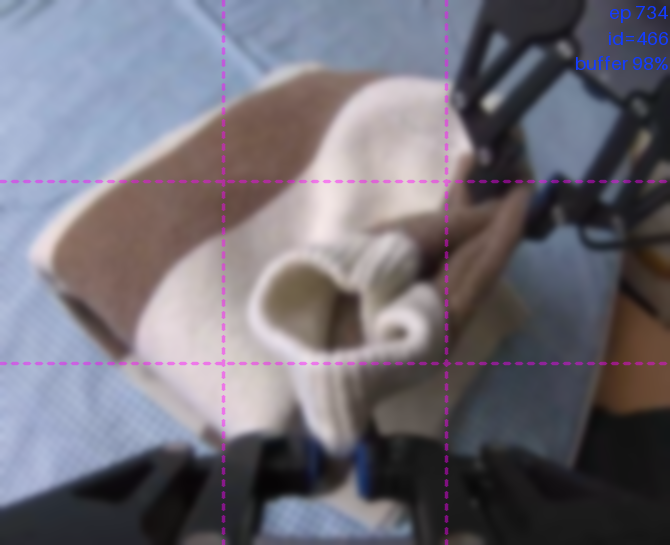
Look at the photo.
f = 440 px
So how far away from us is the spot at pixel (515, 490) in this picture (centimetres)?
6.8 cm
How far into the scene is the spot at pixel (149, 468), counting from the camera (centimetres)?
8.0 cm
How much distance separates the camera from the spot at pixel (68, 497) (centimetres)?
6.0 cm
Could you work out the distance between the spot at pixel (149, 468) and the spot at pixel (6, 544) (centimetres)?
3.8 cm
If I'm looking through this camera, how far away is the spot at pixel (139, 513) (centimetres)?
6.0 cm
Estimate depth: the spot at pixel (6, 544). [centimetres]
4.4 cm
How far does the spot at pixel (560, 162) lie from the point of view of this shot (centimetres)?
40.9 cm
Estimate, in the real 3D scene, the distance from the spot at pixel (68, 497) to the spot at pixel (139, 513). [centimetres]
1.5 cm
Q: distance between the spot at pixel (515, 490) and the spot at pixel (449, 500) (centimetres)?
1.3 cm
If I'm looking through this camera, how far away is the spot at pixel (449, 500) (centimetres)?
6.9 cm
